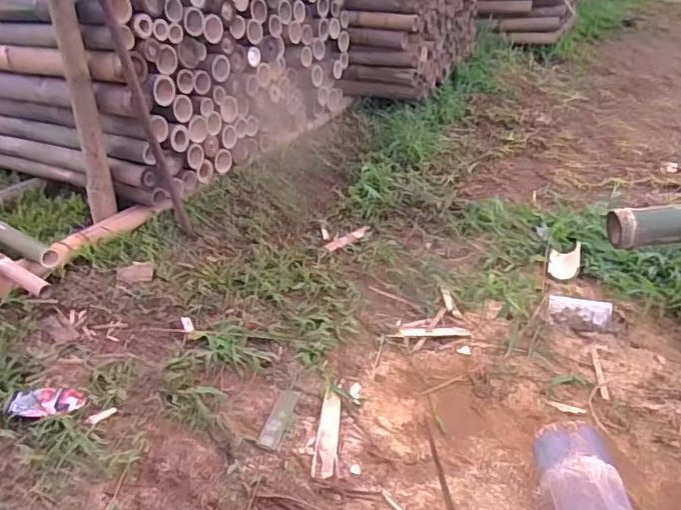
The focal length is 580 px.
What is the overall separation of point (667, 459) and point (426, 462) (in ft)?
1.343

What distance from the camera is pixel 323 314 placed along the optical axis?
1.339 meters

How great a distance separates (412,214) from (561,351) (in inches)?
27.15

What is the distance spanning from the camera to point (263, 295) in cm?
140.4

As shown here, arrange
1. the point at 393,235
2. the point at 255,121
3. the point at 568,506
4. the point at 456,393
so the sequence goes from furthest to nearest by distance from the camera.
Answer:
the point at 255,121, the point at 393,235, the point at 456,393, the point at 568,506

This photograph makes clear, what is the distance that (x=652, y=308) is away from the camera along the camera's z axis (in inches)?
53.64

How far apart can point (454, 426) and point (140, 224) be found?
1.127 metres

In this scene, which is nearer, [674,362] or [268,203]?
[674,362]

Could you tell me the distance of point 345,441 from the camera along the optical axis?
3.355ft

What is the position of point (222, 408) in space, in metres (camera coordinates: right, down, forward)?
(-0.217, 0.284, 1.078)

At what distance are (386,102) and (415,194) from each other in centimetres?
103.3

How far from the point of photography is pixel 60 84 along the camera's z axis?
6.392ft

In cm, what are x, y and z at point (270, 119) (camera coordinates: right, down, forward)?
(-27.1, -52.8, 227.2)

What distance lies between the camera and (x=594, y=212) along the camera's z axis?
68.51 inches

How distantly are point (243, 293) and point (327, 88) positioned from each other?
1.404m

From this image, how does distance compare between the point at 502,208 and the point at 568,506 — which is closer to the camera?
the point at 568,506

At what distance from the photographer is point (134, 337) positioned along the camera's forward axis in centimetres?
129.8

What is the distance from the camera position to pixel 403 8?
8.230ft

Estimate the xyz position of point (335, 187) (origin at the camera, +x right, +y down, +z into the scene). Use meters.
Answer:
(-0.016, -0.231, 2.000)

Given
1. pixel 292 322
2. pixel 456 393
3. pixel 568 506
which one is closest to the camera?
pixel 568 506

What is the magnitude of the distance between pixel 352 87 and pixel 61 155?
4.623ft

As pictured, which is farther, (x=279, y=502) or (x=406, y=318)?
(x=406, y=318)

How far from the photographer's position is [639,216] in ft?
3.834
